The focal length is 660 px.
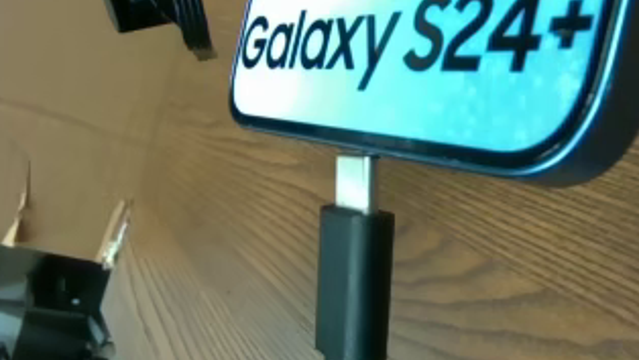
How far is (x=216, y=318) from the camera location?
49.3 cm

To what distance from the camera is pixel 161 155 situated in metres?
0.721

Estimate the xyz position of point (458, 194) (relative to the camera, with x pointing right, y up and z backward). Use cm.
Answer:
(6.3, -0.6, -29.5)

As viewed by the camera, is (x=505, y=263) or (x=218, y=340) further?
(x=218, y=340)

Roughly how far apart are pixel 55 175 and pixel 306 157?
391 millimetres

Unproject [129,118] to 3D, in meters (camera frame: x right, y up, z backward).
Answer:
(-0.206, 0.066, -0.734)

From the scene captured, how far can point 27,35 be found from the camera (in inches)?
26.31

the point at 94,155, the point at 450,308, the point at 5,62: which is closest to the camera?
the point at 450,308

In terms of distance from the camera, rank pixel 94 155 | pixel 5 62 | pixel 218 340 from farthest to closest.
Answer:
pixel 94 155, pixel 5 62, pixel 218 340

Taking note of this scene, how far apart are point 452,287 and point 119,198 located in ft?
1.790

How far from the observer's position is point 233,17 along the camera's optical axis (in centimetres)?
61.8

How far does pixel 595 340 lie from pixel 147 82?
1.993ft

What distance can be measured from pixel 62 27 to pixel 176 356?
0.357 meters

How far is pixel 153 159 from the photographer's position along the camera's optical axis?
74.8 centimetres

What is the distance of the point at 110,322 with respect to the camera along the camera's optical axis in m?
0.740

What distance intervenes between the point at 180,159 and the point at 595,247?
494mm

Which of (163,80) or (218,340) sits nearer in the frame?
(218,340)

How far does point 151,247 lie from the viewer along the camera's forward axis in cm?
67.9

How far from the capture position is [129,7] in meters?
0.259

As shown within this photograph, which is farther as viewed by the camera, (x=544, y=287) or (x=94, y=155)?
(x=94, y=155)

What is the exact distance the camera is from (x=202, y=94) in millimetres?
651

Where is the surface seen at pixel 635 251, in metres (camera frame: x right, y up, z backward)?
(0.106, -0.024, -0.213)
